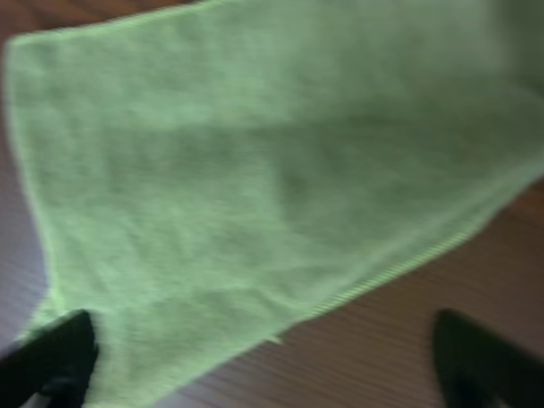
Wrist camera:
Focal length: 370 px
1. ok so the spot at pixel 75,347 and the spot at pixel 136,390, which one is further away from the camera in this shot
spot at pixel 136,390
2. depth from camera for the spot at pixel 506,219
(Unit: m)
0.203
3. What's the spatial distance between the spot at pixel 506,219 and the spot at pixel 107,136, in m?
0.221
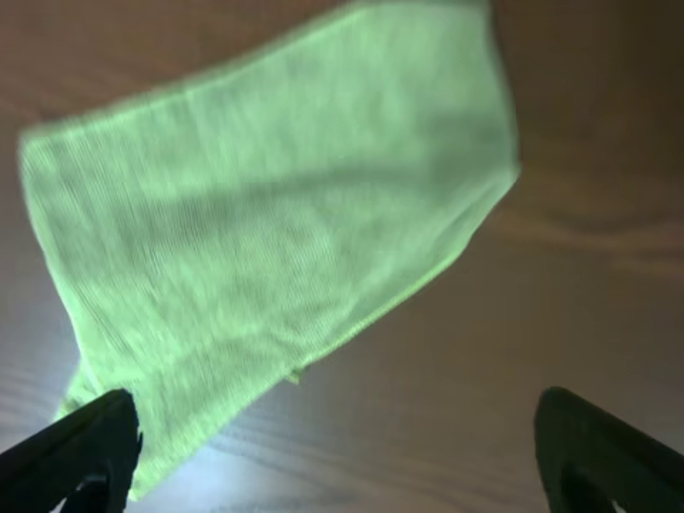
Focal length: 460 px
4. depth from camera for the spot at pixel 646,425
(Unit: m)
0.291
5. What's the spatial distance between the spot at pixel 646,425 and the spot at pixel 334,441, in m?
0.195
